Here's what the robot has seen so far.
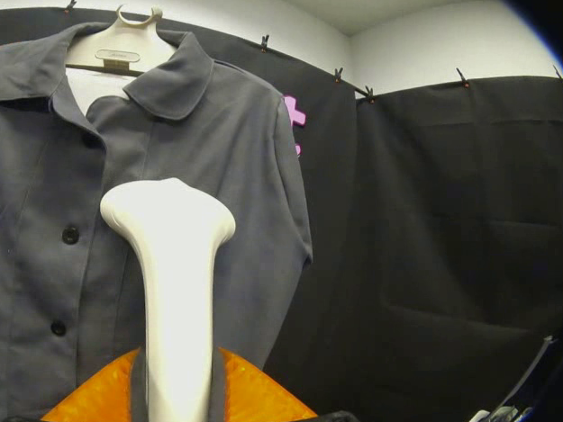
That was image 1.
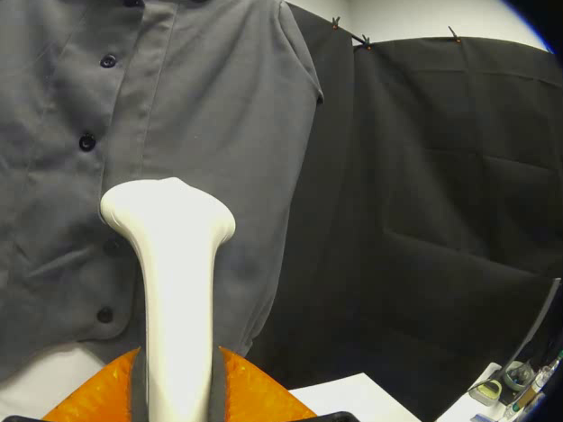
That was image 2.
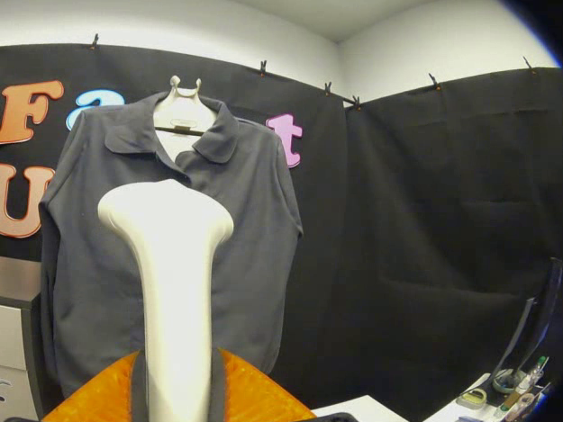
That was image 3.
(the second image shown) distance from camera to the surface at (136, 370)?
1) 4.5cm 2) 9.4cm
2) 9.4cm
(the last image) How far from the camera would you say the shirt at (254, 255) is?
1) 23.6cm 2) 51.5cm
2) 51.5cm
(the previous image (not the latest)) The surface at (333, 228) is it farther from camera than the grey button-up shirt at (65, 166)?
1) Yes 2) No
1) Yes
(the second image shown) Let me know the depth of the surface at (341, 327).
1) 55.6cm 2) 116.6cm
2) 116.6cm
